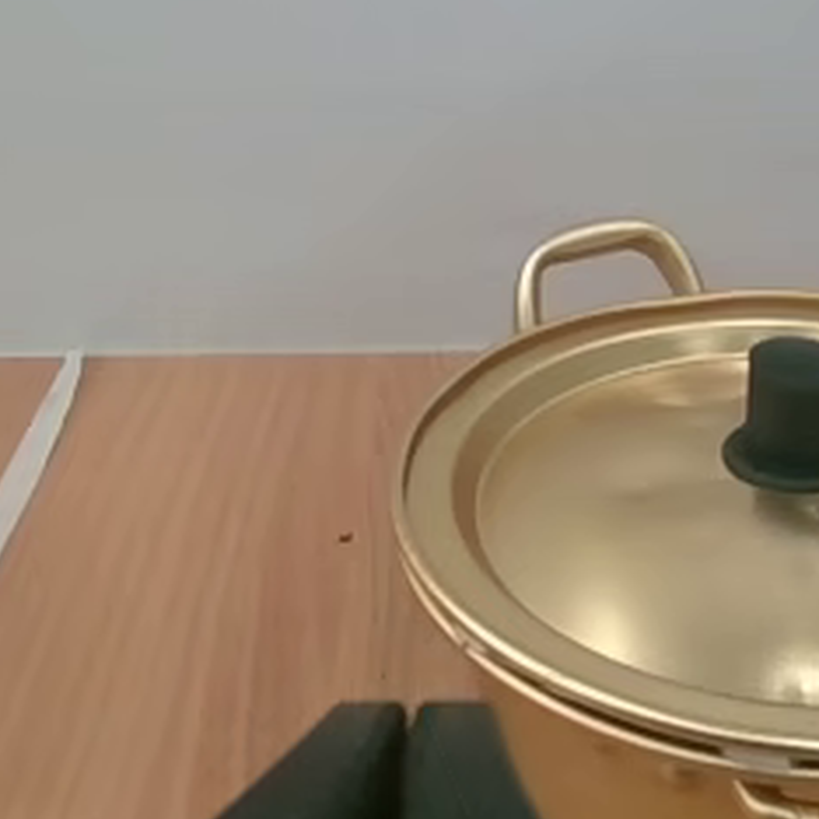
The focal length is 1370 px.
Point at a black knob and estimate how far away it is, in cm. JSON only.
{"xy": [789, 411], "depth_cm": 27.3}
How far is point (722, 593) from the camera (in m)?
0.257
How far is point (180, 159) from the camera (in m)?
0.462
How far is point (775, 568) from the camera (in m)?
0.261
